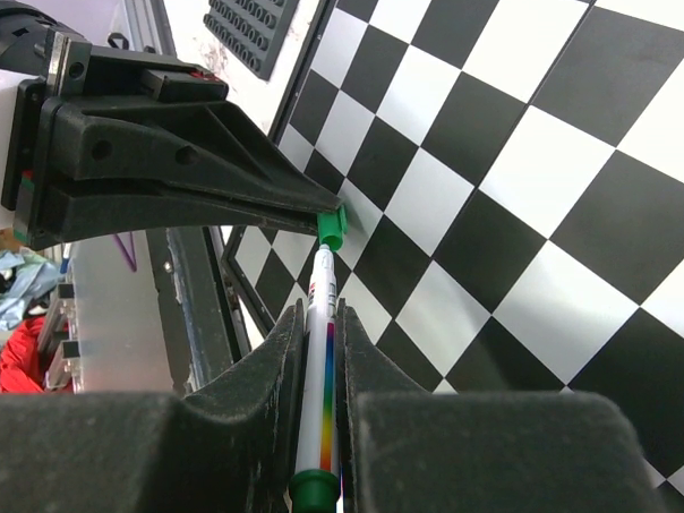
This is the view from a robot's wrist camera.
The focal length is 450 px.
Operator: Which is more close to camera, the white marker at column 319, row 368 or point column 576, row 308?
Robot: the white marker at column 319, row 368
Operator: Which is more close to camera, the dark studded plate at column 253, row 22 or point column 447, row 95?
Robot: point column 447, row 95
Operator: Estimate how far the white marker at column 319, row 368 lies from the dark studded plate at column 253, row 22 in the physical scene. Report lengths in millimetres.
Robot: 320 millimetres
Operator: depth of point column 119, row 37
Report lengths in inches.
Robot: 19.9 inches
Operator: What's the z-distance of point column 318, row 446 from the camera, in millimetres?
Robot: 91 millimetres
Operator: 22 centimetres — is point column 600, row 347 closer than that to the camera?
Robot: yes
